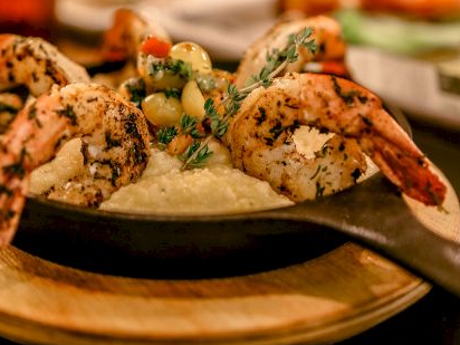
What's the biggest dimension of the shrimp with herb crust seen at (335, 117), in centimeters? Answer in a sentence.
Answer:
It comes to about 8.5 centimetres.
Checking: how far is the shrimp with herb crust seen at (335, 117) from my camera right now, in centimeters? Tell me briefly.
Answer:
Estimated at 45.2 centimetres.
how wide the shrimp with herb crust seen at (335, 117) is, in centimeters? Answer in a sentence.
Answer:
I'd say 4.7 centimetres.
